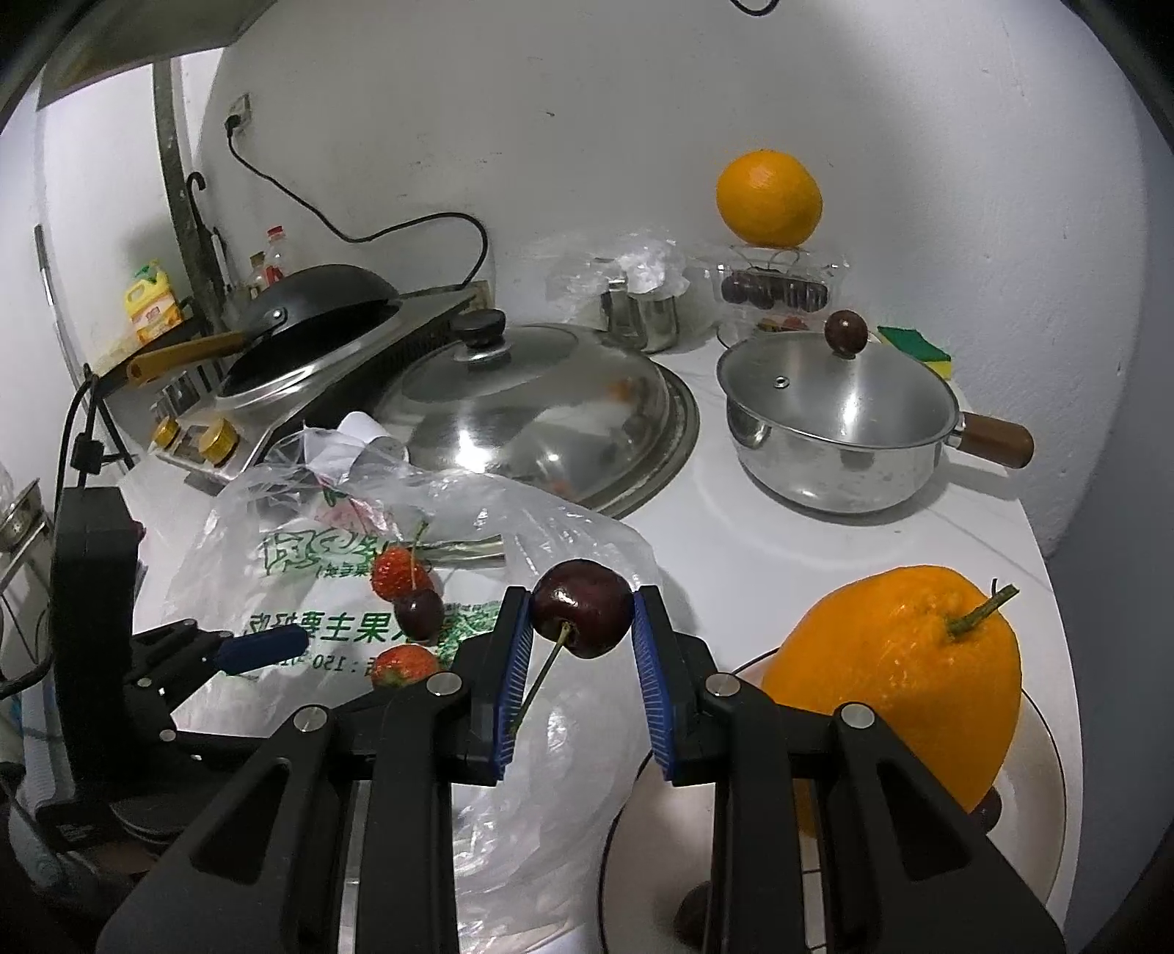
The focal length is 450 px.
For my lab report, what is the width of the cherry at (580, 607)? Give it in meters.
roughly 0.026 meters
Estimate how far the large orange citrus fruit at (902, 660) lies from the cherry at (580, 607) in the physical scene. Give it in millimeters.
roughly 83 millimeters
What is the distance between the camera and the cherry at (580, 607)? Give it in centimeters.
roughly 11.0 centimeters
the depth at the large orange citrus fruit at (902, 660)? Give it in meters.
roughly 0.083 meters
